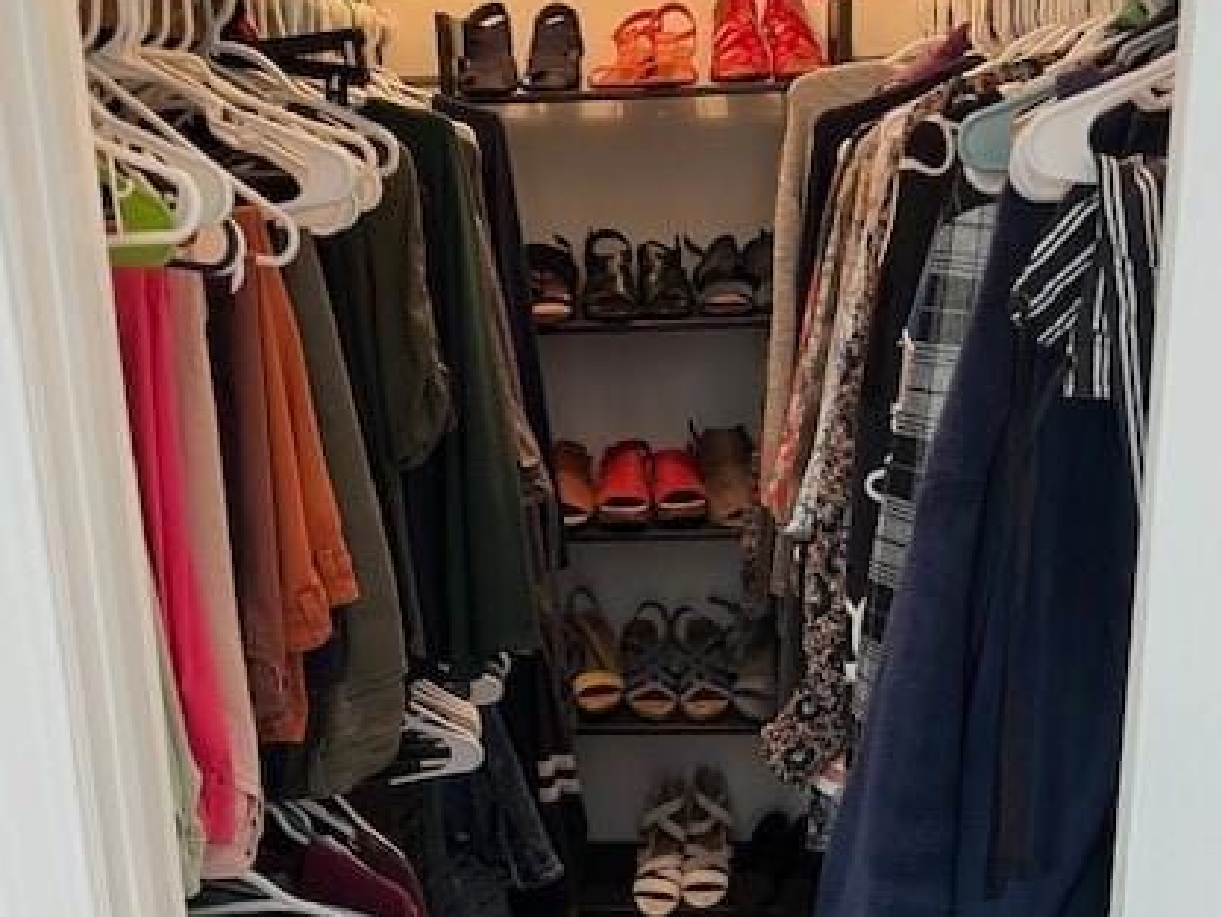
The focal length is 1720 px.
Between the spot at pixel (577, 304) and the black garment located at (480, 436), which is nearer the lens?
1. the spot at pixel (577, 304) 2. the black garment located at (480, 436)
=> 2
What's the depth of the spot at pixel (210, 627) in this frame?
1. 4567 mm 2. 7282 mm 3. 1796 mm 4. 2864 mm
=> 3
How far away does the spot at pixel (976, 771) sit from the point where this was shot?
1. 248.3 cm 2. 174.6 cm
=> 2
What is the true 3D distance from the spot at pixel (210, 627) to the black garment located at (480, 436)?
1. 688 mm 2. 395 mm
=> 1
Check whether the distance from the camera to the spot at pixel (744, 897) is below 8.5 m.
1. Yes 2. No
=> 1
